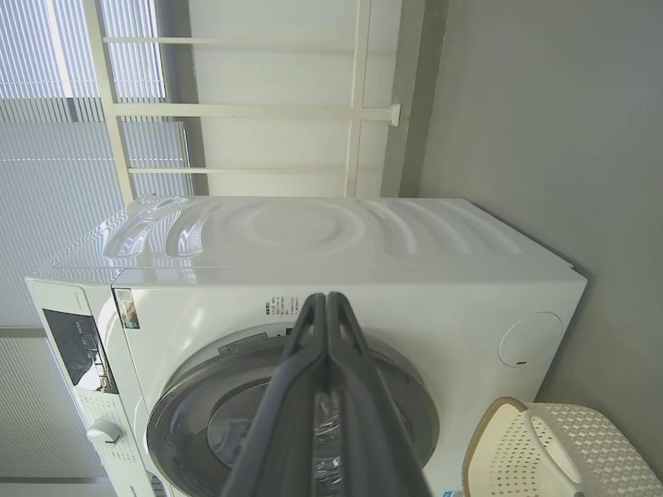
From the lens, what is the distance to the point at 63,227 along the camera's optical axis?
3.466ft

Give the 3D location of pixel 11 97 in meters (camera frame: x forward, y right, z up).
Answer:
(0.885, -0.916, 0.433)

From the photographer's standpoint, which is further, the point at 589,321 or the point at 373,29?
the point at 373,29

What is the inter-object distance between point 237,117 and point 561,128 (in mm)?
824

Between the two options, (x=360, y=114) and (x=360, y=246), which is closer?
(x=360, y=246)

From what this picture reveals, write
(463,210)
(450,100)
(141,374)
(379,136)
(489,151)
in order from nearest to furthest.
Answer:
(141,374) < (463,210) < (489,151) < (450,100) < (379,136)

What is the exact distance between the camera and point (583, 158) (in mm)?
496

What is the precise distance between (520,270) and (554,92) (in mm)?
308

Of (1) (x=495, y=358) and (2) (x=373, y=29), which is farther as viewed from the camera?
(2) (x=373, y=29)

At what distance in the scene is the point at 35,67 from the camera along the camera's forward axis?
0.866m

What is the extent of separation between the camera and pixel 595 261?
18.90 inches

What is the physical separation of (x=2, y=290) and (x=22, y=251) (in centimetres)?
20.1

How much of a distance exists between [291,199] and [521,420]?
53.1 centimetres

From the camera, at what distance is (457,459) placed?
2.090ft

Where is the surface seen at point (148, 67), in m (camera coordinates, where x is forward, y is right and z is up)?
(0.896, -0.505, 0.503)

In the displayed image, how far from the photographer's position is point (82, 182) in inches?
39.64

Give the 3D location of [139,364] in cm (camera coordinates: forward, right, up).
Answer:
(45.7, -26.7, -16.1)

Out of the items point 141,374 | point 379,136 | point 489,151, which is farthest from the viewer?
point 379,136

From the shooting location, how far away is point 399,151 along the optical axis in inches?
40.95

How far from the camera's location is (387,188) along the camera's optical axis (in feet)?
3.710

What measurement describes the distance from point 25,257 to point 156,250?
3.345 ft

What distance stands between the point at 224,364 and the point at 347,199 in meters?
0.370

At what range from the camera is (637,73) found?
15.89 inches
